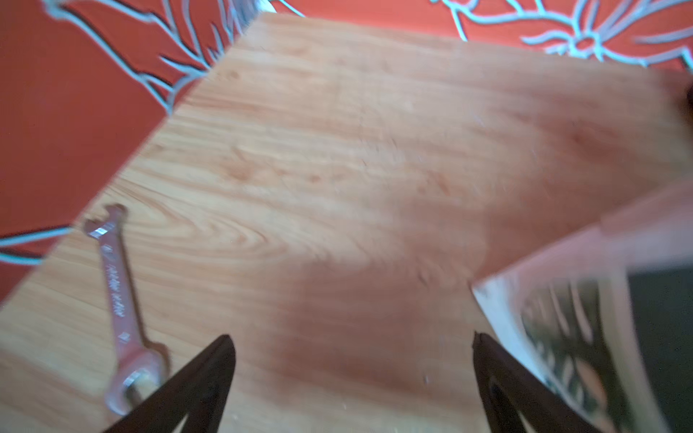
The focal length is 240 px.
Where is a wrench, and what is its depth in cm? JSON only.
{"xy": [140, 359], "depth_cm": 15.0}
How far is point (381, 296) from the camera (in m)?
0.17
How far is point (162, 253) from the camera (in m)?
0.19
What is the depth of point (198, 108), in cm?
27.1
